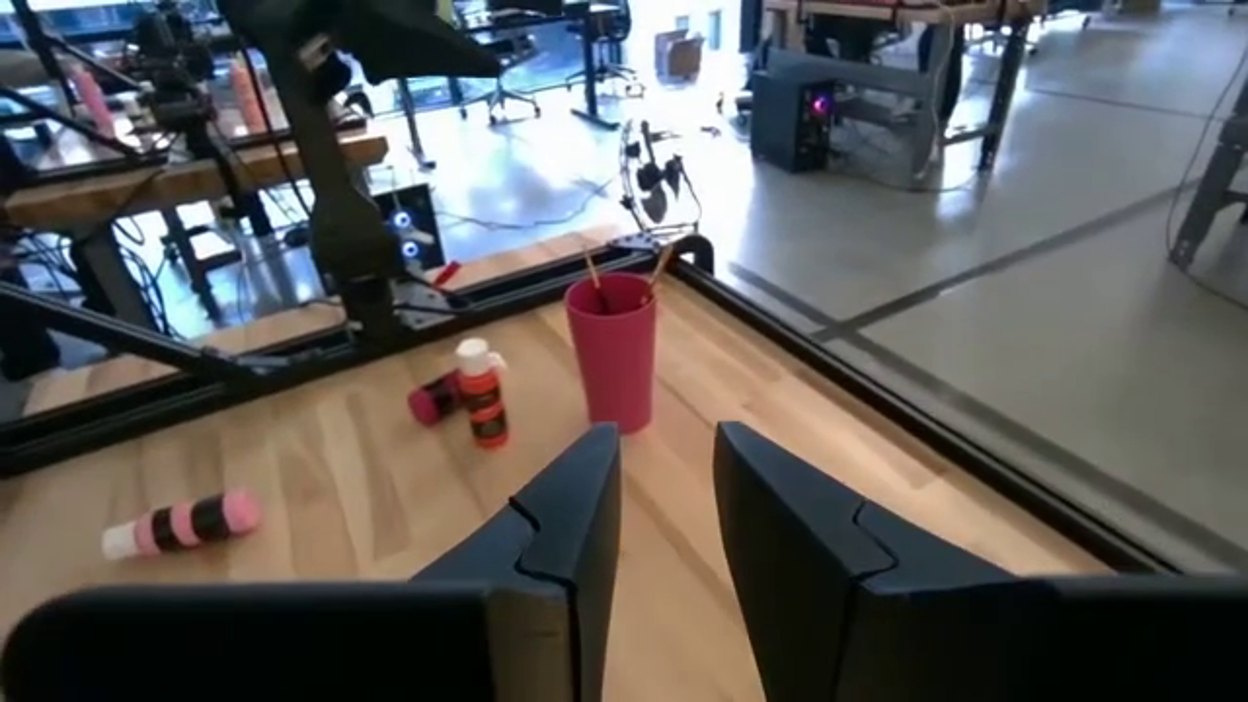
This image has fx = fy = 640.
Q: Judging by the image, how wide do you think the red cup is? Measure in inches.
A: Around 2.6 inches
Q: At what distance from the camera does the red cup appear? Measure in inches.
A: Around 20.6 inches
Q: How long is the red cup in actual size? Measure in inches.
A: Around 5.7 inches
